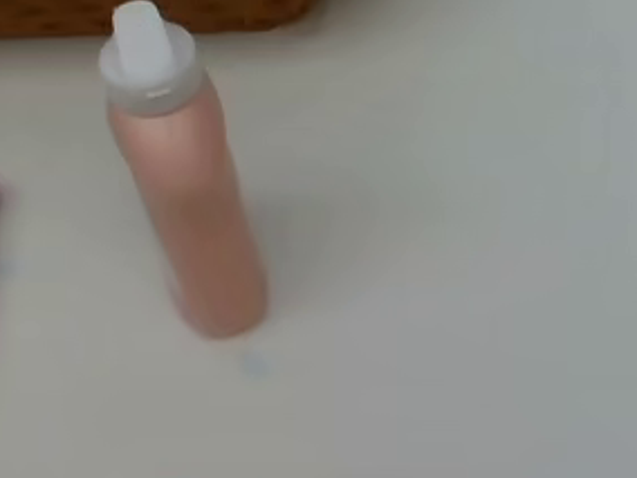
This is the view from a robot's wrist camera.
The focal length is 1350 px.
The z-distance from the camera to pixel x=330, y=205 is 49 centimetres.
The camera depth at pixel x=321, y=396 is 44 centimetres.
The segment joining pixel x=238, y=411 and pixel x=395, y=313 has a length of 6 centimetres.
From the viewpoint of this photo, pixel x=624, y=245 is 46 centimetres away.
